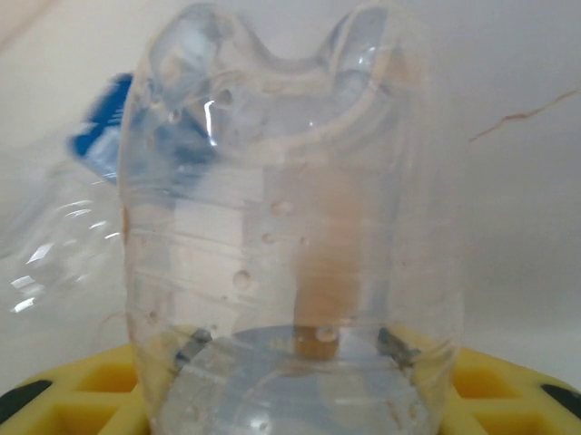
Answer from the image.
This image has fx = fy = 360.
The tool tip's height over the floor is sixty-six millimetres.
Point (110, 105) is sixty millimetres above the floor.
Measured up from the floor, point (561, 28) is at zero millimetres.
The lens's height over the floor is one hundred fifty-one millimetres.
